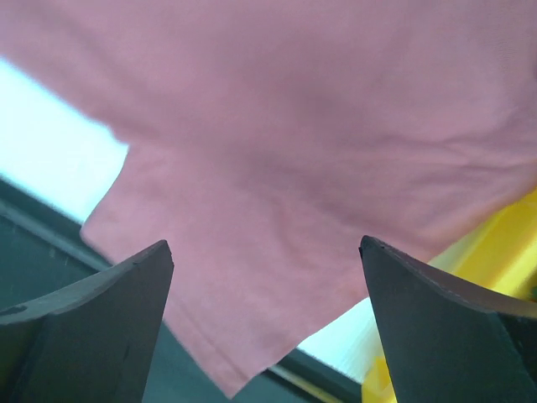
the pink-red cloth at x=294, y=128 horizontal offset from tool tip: right: 2.1 centimetres
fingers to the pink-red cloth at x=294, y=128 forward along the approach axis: 10.0 centimetres
